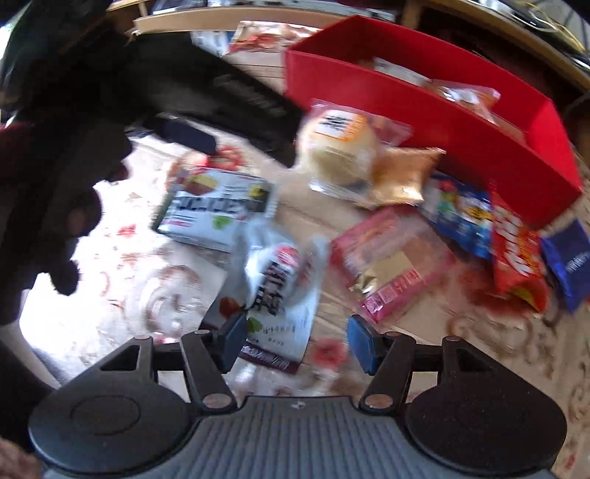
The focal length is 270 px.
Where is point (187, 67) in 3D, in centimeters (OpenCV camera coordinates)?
(-3.7, -6.2, 7.0)

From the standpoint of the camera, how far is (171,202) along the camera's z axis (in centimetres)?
17.0

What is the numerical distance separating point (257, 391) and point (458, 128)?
22.8 cm

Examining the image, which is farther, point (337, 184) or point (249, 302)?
point (337, 184)

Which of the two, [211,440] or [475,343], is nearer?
[211,440]

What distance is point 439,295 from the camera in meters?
0.17

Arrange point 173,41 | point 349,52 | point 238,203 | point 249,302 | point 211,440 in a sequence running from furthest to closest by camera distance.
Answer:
point 349,52 > point 238,203 > point 249,302 > point 173,41 > point 211,440

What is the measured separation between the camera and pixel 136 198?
200mm

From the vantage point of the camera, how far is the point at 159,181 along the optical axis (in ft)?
0.68

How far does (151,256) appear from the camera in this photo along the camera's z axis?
0.18m

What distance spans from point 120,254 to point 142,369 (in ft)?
0.50

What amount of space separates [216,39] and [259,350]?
2.347 ft

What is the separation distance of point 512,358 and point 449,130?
177mm

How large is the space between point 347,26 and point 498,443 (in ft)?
1.21

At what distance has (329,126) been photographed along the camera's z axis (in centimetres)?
17.3

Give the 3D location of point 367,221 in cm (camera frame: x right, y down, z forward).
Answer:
(4.4, -2.2, 17.1)

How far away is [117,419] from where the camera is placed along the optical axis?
4.1 cm

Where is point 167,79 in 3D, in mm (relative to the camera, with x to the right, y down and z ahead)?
(-43, -58, 70)

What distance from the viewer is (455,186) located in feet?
0.62

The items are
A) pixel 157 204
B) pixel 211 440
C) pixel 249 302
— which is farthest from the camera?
pixel 157 204

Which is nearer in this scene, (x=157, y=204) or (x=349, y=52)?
(x=157, y=204)

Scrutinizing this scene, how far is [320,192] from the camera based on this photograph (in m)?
0.20

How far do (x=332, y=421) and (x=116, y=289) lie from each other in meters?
0.18
